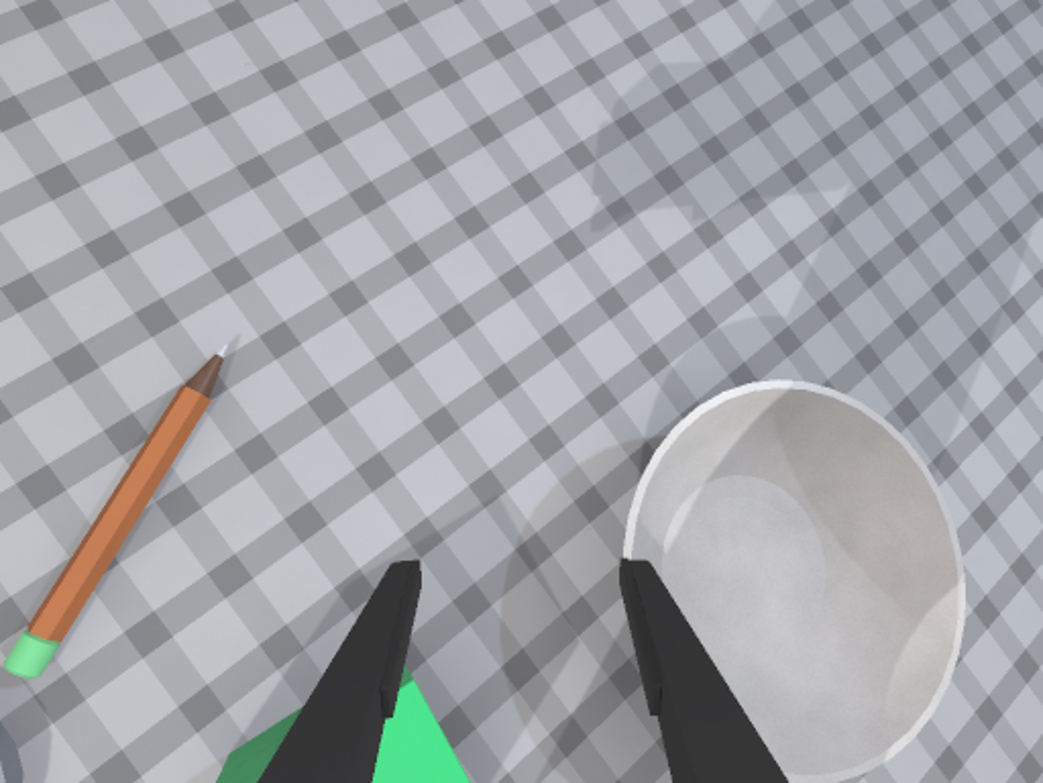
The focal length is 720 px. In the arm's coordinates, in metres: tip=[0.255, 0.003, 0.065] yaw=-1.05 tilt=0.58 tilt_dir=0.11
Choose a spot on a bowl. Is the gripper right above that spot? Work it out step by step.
Bowl: pixel (807, 569)
Going straight down, the gripper lands at: (418, 554)
Offset right in the picture ≈ 0.156 m
Offset up in the picture ≈ -0.008 m
Picture right, in the arm's axes = (cos(yaw), sin(yaw)) = (cos(-1.05), sin(-1.05)) = (0.498, -0.867)
Picture up, in the arm's axes = (-sin(yaw), cos(yaw)) = (0.867, 0.498)
Move = offset right × picture right + offset up × picture up = 0.156 × (0.498, -0.867) + (-0.008) × (0.867, 0.498) = (0.071, -0.139) m
Target = tip + move = (0.255, 0.003) + (0.071, -0.139) = (0.326, -0.136) m
Distance to move = √(0.071² + (-0.139)²) = 0.156 m
Lined up (within 0.02 m)? 0.156 ≥ 0.02, so no
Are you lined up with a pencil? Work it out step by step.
Pencil: pixel (113, 525)
Going straight down, the gripper lands at: (418, 554)
Offset right in the picture ≈ -0.096 m
Offset up in the picture ≈ 0.010 m
Picture right, in the arm's axes = (cos(yaw), sin(yaw)) = (cos(-1.05), sin(-1.05)) = (0.498, -0.867)
Picture up, in the arm's axes = (-sin(yaw), cos(yaw)) = (0.867, 0.498)
Move = offset right × picture right + offset up × picture up = -0.096 × (0.498, -0.867) + 0.010 × (0.867, 0.498) = (-0.039, 0.088) m
Target = tip + move = (0.255, 0.003) + (-0.039, 0.088) = (0.216, 0.091) m
Distance to move = √((-0.039)² + 0.088²) = 0.096 m
Lined up (within 0.02 m)? 0.096 ≥ 0.02, so no
